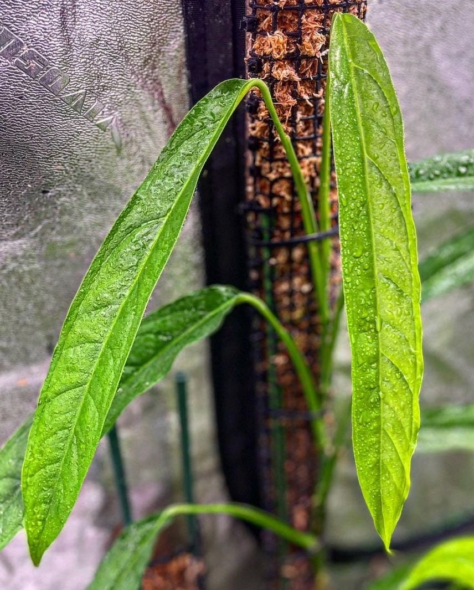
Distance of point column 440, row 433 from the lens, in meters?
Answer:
0.636
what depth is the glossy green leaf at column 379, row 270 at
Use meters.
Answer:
0.399
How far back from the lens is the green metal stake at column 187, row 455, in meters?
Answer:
0.652
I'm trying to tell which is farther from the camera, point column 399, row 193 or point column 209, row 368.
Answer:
point column 209, row 368
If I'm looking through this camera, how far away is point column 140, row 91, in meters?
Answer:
0.517
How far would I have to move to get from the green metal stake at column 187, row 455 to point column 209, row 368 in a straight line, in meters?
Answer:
0.080
